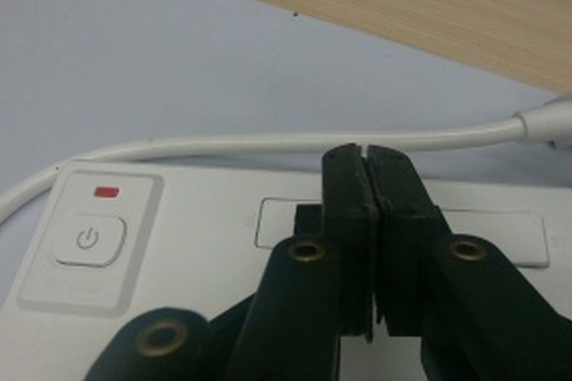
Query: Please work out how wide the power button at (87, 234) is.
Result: Around 1.3 centimeters, I'd say.
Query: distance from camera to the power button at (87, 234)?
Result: The depth is 11.4 centimeters.
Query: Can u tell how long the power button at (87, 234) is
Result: That's around 1.9 centimeters.
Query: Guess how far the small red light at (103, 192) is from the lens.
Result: Somewhere near 12.1 centimeters.
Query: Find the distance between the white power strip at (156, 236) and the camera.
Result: The camera is 11.5 centimeters from the white power strip at (156, 236).
